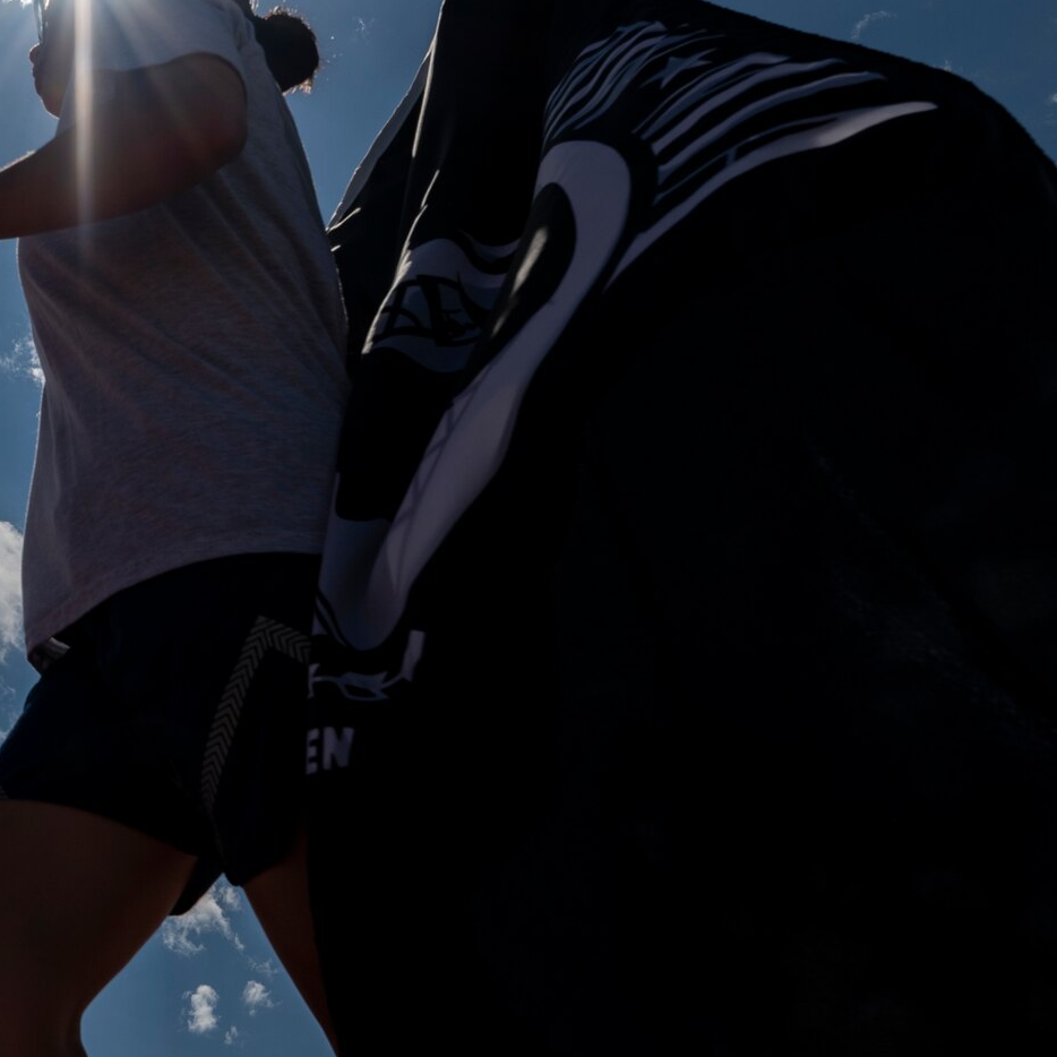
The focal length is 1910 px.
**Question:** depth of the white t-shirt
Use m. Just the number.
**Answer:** 1.85

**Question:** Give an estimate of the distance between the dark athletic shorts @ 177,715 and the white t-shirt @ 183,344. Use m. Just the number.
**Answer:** 0.40

